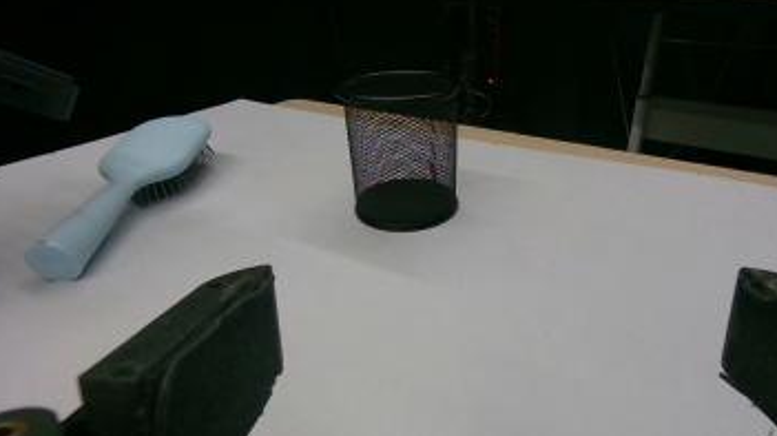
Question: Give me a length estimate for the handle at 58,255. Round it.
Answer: I'd guess 8 cm.

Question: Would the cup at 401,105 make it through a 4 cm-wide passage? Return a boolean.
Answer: false

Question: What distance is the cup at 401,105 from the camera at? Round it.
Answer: It's about 31 cm away.

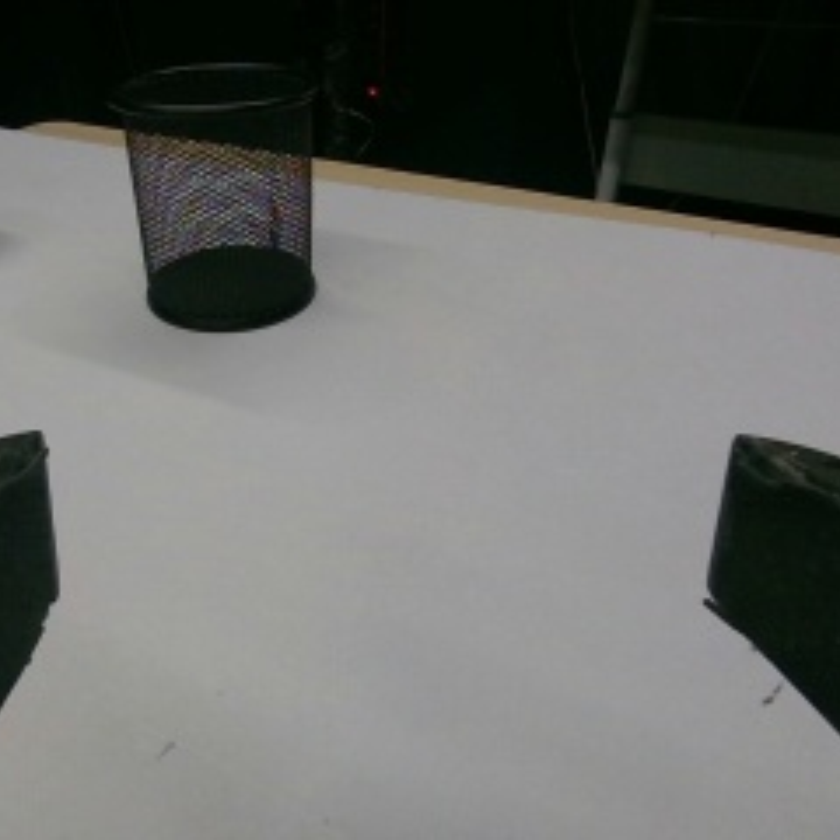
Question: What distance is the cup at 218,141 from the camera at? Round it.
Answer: It's about 30 cm away.

